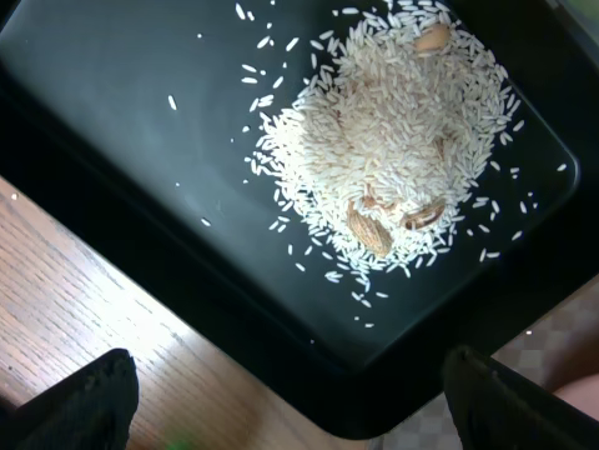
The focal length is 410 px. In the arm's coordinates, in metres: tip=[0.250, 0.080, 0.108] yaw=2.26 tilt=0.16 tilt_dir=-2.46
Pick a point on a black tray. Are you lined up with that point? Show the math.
Black tray: pixel (357, 379)
Where the gripper would land: (286, 225)
Offset right in the image ≈ 0.041 m
Offset up in the image ≈ -0.091 m
Image right, in the arm's axes = (cos(yaw), sin(yaw)) = (cos(2.26), sin(2.26)) = (-0.636, 0.772)
Image up, in the arm's axes = (-sin(yaw), cos(yaw)) = (-0.772, -0.636)
Move = offset right × image right + offset up × image up = 0.041 × (-0.636, 0.772) + (-0.091) × (-0.772, -0.636) = (0.044, 0.090) m
Goal = tip + move = (0.250, 0.080) + (0.044, 0.090) = (0.294, 0.170) m
Distance to move = √(0.044² + 0.090²) = 0.100 m
Lined up (within 0.02 m)? 0.100 ≥ 0.02, so no
